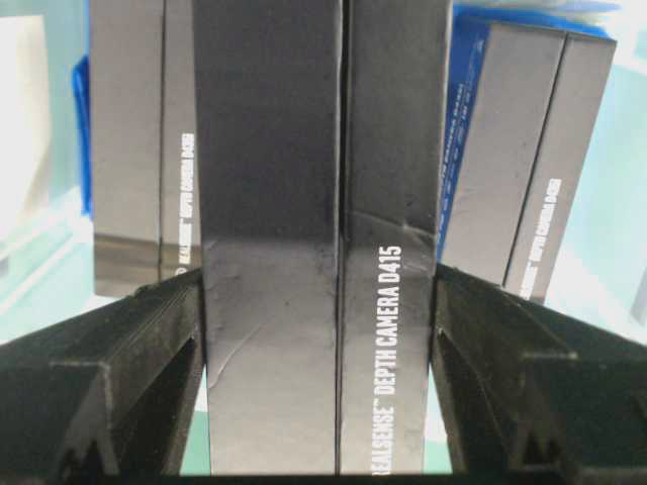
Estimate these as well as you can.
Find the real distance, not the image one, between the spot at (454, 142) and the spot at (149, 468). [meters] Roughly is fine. I'd say 0.22 m.
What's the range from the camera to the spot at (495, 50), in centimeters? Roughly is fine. Somewhere near 27 cm.
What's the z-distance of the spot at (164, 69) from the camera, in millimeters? Somewhere near 273 mm.
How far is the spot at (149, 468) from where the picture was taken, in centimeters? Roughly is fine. The camera is 11 cm from the spot at (149, 468).
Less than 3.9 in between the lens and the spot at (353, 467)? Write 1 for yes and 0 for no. 0
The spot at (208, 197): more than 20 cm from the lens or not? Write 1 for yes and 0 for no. 0
